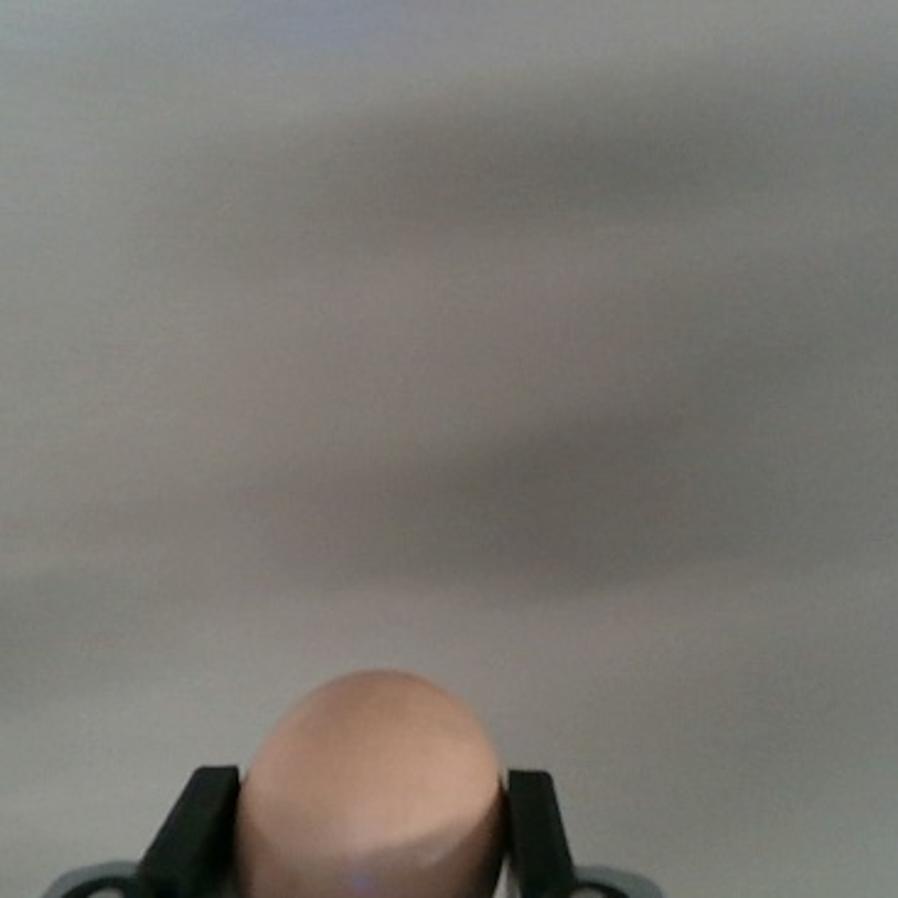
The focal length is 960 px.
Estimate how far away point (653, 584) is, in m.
0.29
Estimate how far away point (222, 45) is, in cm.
21.6
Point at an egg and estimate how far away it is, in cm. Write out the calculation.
Position in the image: (372, 827)
Opposite edges: (239, 832), (500, 832)
Apparent size = 500 - 239 = 261 px
Physical size: about 3.8 cm
Depth = focal length * physical size / apparent size = 960 * 3.8 / 261 = 14.0 cm
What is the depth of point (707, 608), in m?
0.30
